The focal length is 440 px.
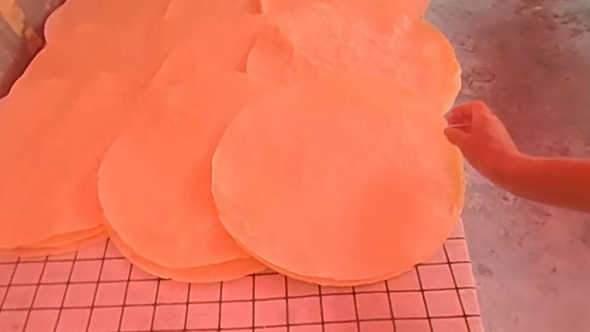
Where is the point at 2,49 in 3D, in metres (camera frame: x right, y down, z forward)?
(-0.600, -0.240, 0.906)

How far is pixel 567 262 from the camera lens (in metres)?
1.31

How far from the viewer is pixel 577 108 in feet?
5.33

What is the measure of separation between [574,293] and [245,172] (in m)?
1.12

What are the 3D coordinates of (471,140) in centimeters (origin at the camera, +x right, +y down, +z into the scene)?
(21.5, -3.1, 53.7)

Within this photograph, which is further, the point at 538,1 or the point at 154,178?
the point at 538,1

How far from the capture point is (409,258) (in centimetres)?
56.6

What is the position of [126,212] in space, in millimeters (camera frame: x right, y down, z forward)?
(-242, 66, 632)

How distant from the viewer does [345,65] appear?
31.91 inches

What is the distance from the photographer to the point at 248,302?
0.55m

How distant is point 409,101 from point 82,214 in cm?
53.4

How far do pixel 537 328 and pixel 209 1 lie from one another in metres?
1.16

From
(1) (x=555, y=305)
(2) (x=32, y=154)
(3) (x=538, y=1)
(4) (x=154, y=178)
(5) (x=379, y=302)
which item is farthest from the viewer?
(3) (x=538, y=1)

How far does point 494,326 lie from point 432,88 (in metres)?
0.79

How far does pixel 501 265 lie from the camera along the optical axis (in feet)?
4.31

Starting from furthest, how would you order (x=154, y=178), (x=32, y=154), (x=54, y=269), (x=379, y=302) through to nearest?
(x=32, y=154), (x=154, y=178), (x=54, y=269), (x=379, y=302)

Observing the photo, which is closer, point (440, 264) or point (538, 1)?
point (440, 264)

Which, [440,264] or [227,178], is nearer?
[440,264]

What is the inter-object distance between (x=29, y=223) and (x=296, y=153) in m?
0.41

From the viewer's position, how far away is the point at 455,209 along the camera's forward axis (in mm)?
611

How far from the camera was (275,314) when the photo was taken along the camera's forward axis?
0.54 meters

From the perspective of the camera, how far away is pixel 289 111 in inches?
28.05
